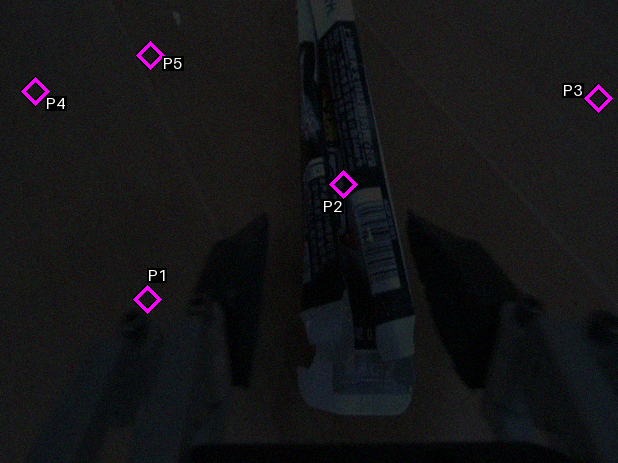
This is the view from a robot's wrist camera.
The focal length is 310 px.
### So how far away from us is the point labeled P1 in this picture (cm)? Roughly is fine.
Approximately 17 centimeters.

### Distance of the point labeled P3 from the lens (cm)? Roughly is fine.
Approximately 17 centimeters.

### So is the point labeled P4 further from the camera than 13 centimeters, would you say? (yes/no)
Yes.

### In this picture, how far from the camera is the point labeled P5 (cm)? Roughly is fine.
Approximately 22 centimeters.

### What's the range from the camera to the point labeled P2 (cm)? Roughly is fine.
Approximately 15 centimeters.

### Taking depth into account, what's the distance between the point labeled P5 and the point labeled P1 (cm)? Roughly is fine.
Approximately 14 centimeters.

